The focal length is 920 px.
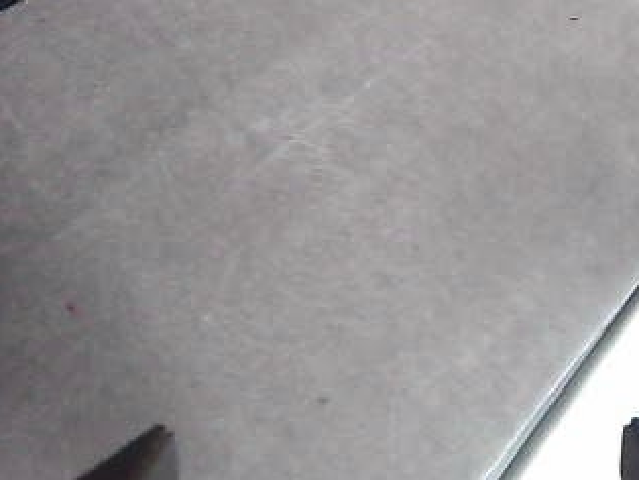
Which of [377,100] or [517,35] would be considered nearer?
[377,100]

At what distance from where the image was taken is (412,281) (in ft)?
1.20

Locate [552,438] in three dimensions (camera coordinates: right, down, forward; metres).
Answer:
(0.092, 0.078, 0.358)

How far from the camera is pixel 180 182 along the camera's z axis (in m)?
0.35

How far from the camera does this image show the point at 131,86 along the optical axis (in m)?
0.36

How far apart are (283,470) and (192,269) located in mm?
79

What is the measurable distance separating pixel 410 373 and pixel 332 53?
14.1 centimetres

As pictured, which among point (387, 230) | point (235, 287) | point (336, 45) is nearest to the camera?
point (235, 287)

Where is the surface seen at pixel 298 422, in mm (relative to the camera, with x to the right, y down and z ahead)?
(-7, 64, 329)

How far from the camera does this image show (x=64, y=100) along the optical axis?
1.141ft

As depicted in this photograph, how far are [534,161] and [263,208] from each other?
0.13m

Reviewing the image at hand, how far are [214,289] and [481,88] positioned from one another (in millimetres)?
160

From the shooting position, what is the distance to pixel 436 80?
1.337 ft

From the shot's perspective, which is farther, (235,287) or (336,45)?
(336,45)

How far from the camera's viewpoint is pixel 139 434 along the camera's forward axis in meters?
0.31

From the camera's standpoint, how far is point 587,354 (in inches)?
15.14

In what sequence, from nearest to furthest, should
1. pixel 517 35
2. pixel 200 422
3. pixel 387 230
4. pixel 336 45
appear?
1. pixel 200 422
2. pixel 387 230
3. pixel 336 45
4. pixel 517 35

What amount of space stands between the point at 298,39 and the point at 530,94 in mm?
112

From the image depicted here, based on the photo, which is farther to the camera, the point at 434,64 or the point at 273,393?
the point at 434,64

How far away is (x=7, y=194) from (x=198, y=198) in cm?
6.5

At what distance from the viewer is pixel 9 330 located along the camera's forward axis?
12.26 inches

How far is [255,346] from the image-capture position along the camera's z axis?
335mm

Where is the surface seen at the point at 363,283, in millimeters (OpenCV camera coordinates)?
(17, 17, 358)
